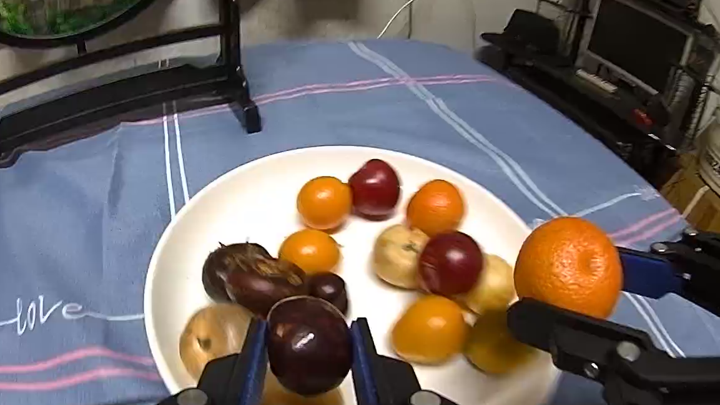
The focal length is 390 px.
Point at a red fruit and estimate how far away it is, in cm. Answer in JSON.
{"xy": [374, 184], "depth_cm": 26.9}
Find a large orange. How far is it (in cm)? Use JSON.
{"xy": [568, 266], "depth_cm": 10.8}
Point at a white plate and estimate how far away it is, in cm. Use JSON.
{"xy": [249, 204], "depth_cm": 28.0}
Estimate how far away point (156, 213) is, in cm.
29.7
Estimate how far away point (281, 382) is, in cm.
10.8
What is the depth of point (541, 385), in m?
0.162
